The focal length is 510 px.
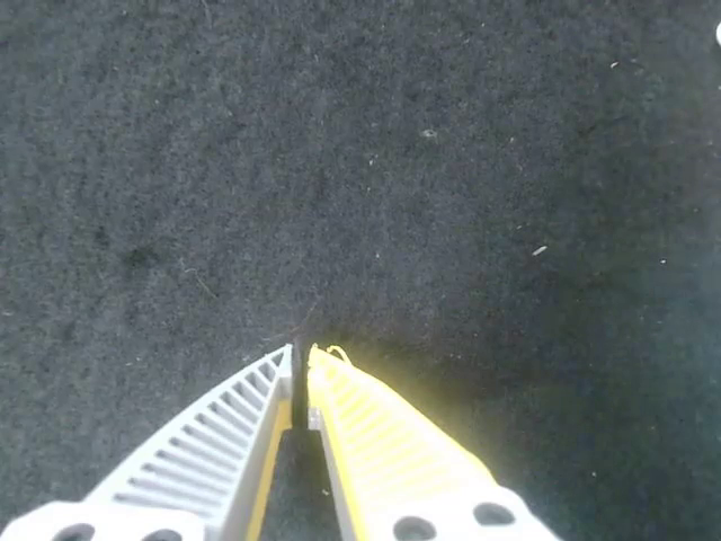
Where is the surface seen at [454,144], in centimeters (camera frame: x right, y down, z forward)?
(1.8, -2.5, 9.9)

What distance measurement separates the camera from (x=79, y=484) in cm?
9.1

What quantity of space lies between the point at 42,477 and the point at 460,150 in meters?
0.098

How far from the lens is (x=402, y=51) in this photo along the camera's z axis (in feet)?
0.327

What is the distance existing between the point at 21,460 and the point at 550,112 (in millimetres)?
118

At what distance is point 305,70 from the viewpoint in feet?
0.326

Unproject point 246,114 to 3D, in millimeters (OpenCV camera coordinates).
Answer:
(-22, -31, 99)

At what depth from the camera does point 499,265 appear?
0.098m

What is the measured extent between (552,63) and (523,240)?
0.035 metres

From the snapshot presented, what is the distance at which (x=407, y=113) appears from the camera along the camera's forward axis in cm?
10.0

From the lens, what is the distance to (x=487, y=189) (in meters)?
0.099

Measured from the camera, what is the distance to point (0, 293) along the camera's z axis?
9.3 centimetres

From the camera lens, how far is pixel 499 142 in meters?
0.100

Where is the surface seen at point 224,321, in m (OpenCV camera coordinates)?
(-0.025, 0.009, 0.095)

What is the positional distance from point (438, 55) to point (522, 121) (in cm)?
2.1

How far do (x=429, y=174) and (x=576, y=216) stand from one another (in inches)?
1.18

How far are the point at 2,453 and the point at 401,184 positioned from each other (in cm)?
8.8

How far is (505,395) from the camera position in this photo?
97 millimetres
